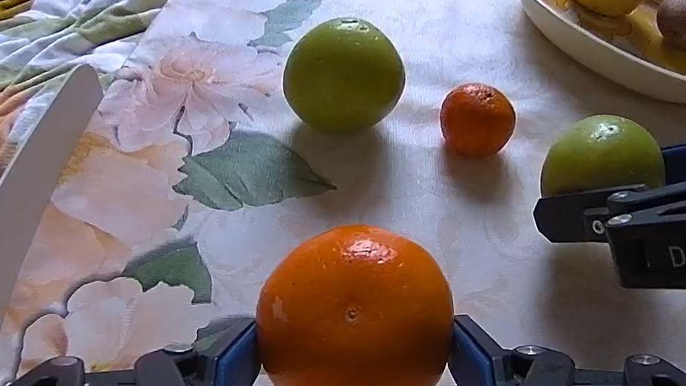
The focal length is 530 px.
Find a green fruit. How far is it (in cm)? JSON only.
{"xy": [346, 74], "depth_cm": 21.8}
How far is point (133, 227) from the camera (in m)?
0.206
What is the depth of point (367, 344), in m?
0.120
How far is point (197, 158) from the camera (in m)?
0.232
